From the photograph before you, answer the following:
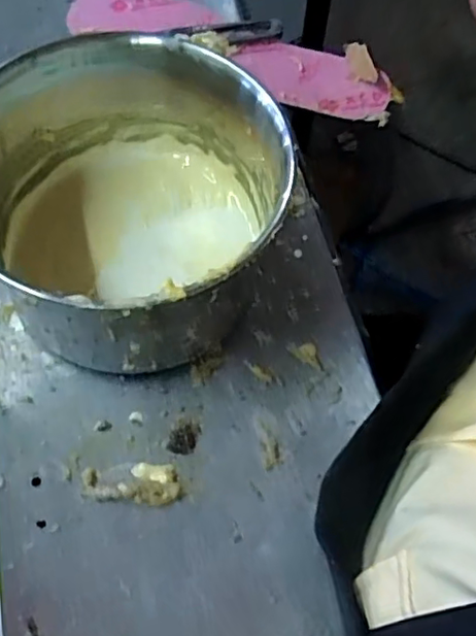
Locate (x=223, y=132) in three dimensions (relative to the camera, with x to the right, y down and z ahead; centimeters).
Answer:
(-0.9, -11.7, 39.1)

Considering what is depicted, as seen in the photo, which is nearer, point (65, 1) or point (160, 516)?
point (160, 516)

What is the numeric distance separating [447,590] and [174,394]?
213 millimetres

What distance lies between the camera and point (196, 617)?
33.6cm

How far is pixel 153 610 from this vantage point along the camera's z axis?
33.5 centimetres

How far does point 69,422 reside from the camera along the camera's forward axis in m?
0.37

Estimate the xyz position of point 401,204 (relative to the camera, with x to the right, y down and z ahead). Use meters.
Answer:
(0.347, -0.241, 1.311)

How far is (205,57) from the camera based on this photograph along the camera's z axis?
14.05 inches

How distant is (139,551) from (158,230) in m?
0.19

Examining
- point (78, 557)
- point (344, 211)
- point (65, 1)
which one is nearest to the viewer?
point (78, 557)

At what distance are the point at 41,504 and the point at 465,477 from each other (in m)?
0.22

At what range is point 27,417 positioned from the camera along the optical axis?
0.37 metres

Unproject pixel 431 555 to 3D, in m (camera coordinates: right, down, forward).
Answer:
(0.068, 0.083, 0.224)

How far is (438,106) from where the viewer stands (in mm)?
1446

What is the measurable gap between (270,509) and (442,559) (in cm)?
15.4

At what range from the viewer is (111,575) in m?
0.34

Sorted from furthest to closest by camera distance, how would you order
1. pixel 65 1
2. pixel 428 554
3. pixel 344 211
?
pixel 344 211 > pixel 65 1 > pixel 428 554

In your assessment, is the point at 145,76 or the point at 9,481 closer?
the point at 9,481

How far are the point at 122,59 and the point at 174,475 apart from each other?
0.24m

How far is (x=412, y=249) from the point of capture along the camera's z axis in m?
1.30

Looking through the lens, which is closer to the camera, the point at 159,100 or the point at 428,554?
the point at 428,554

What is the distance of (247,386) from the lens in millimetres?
390

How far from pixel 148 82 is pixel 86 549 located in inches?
10.73
